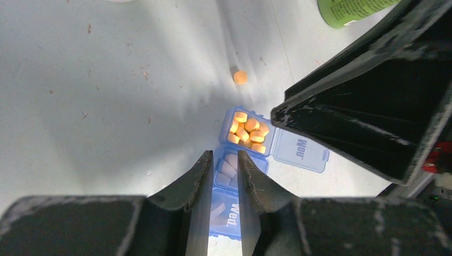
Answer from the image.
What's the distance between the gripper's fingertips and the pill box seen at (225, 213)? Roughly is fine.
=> 4 centimeters.
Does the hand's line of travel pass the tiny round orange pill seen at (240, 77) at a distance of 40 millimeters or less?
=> Yep.
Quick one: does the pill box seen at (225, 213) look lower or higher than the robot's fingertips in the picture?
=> Lower.
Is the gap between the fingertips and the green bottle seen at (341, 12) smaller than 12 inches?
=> Yep.
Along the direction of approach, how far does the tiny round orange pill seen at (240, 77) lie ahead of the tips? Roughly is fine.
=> 6 centimeters.
